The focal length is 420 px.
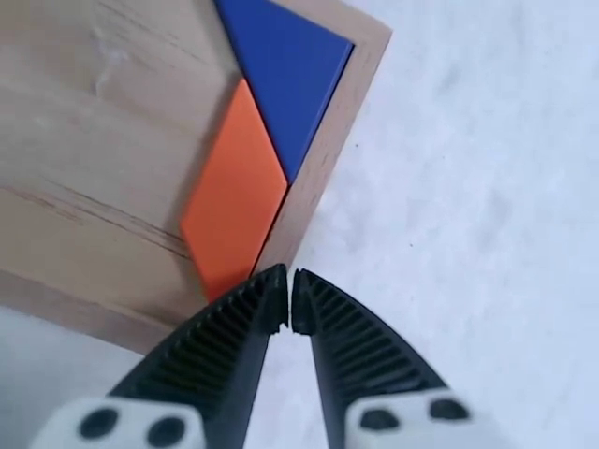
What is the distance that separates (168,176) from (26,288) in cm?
5.3

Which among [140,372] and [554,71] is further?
[554,71]

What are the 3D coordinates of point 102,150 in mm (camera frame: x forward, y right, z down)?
(130, -58, -21)

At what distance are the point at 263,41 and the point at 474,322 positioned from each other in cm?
11.6

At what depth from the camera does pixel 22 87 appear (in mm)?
126

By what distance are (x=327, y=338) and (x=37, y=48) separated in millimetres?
119

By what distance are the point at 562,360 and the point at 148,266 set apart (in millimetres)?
148

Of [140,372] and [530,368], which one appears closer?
[140,372]

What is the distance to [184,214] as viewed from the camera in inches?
5.11

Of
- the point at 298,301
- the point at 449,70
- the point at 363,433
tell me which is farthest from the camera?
the point at 449,70

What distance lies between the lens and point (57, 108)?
5.03 inches

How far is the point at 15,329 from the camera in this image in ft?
0.421

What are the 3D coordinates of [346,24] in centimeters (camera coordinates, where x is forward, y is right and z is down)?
(13.3, 1.6, -6.0)

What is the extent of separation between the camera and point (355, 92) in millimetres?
134

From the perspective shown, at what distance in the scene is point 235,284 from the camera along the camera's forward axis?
13.0cm

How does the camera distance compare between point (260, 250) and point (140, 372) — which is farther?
point (260, 250)

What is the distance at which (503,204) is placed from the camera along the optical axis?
149mm

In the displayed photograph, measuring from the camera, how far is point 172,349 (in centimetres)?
9.4

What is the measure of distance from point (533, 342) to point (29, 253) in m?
0.168

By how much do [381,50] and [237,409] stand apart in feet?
0.364

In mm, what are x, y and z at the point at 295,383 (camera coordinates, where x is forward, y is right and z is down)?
(139, 0, 54)

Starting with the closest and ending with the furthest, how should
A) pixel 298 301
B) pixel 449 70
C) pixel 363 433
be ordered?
pixel 363 433
pixel 298 301
pixel 449 70

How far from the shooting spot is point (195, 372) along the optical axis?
88 mm
